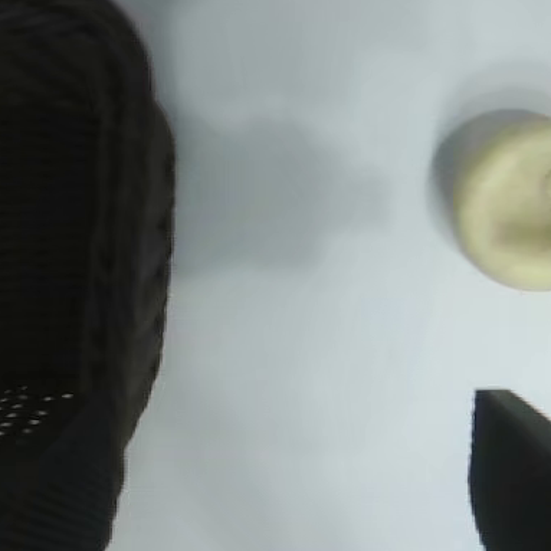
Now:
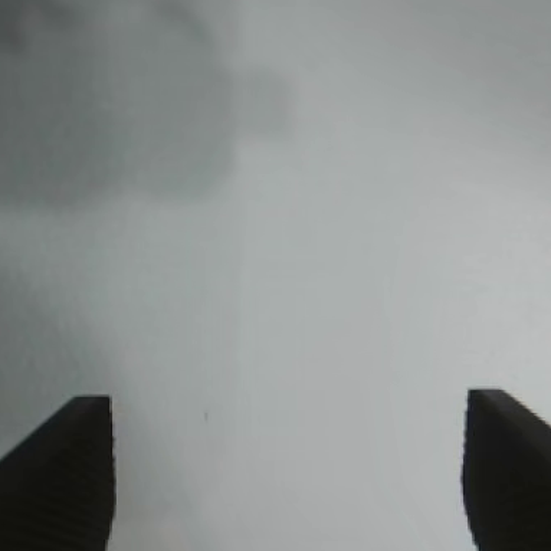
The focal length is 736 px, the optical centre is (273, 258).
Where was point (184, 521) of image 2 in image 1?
[353, 460]
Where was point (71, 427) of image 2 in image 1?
on the gripper
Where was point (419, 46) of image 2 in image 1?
out of view
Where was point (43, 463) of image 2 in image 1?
on the gripper
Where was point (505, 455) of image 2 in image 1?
on the gripper
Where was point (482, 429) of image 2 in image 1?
on the gripper
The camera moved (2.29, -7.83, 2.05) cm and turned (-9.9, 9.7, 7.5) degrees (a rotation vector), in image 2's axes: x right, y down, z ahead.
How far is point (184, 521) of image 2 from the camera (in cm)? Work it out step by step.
Match in image 1: (353, 460)
Lens distortion: small
Corrected for the turn = (353, 460) rotated by (9.9, -9.7, -7.5) degrees = (244, 324)
Parallax in y = 324 − 521 = -197 px
Pixels from centre = 324 − 258 = 66 px
Depth = (focal length × move down − pixels from centre × move ahead) ÷ parallax = (736 × (-7.83) − 66 × 2.05) ÷ (-197) = (-5762.88 − 135.3) ÷ (-197) = -5898.18 ÷ (-197) = 29.9 cm
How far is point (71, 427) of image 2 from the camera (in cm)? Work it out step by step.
Match in image 1: it moves with the camera, so can't triangulate
Estimated depth ≈ 10.4 cm
